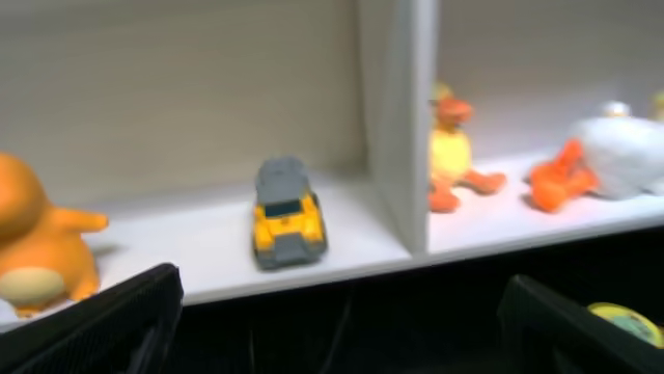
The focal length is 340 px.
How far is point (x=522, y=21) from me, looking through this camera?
14.0 inches

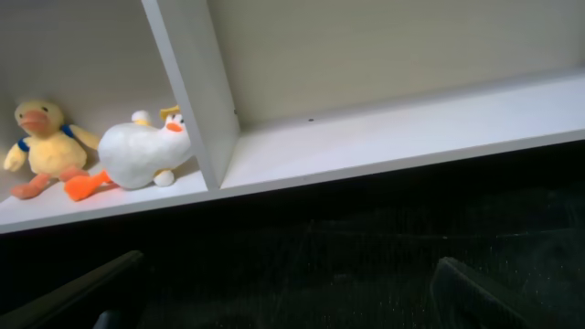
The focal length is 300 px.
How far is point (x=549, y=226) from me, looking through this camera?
11.6 inches

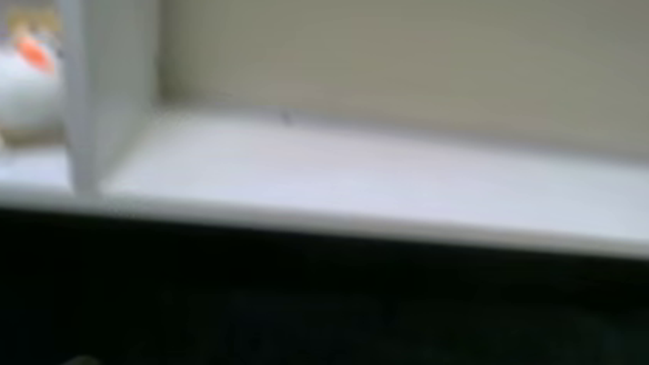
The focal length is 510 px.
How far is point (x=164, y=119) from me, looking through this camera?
16.2 inches

